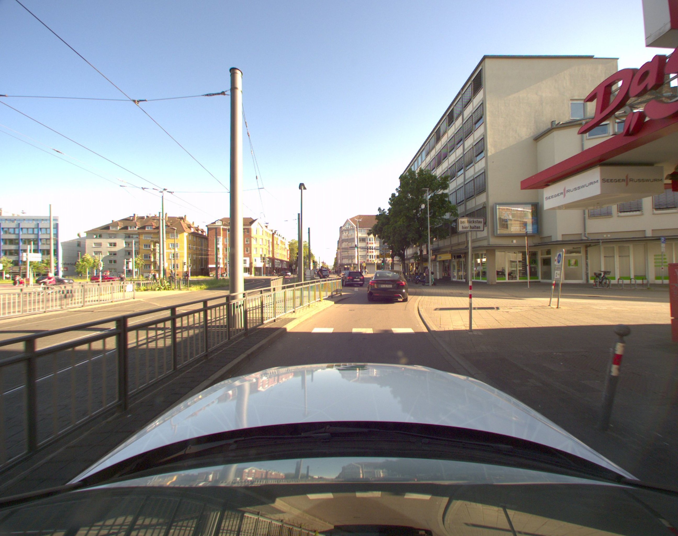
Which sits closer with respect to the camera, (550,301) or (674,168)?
(674,168)

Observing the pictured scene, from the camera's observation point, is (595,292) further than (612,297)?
Yes

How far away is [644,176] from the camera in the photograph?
470cm

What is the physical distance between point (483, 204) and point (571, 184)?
65.0 ft

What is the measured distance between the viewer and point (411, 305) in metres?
10.4

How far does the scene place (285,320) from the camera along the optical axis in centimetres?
699

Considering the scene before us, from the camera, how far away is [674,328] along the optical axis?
4.68 m

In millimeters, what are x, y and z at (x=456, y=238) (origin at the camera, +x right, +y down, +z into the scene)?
(12497, -3057, 28009)

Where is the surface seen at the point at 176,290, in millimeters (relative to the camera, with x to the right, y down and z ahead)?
(-12545, 1796, 18975)

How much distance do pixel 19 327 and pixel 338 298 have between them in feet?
33.1

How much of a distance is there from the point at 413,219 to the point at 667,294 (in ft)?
74.8

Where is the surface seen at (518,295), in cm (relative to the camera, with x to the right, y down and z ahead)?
(985, 162, 1426)

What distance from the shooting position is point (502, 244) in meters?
21.9

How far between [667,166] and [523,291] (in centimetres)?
1299

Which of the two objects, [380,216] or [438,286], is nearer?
[438,286]

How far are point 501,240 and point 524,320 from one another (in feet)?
57.8

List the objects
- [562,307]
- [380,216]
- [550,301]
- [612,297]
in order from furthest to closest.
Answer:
[380,216] → [612,297] → [550,301] → [562,307]

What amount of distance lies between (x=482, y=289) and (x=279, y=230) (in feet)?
62.9

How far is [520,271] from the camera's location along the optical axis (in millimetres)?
22016

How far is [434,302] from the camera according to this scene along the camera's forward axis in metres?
11.1

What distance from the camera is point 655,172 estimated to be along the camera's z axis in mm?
5168

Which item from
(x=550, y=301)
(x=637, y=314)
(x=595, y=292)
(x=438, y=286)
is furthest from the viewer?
(x=438, y=286)

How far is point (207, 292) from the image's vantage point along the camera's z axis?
711 inches
